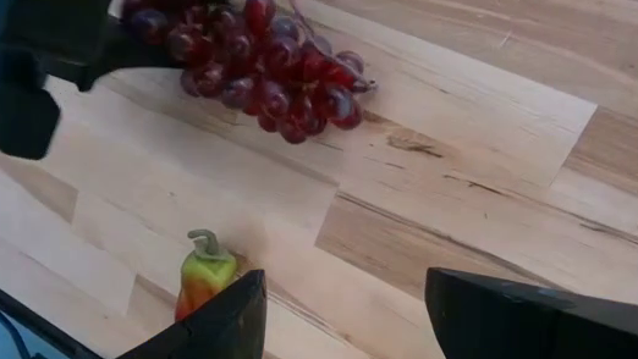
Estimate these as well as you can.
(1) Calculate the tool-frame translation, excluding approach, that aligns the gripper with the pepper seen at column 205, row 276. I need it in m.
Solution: Aligning the claw with the pepper seen at column 205, row 276 in the gripper's own frame takes 0.076 meters to the left and 0.062 meters down.
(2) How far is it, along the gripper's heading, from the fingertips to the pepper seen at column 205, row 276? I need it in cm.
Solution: 11.5 centimeters more.
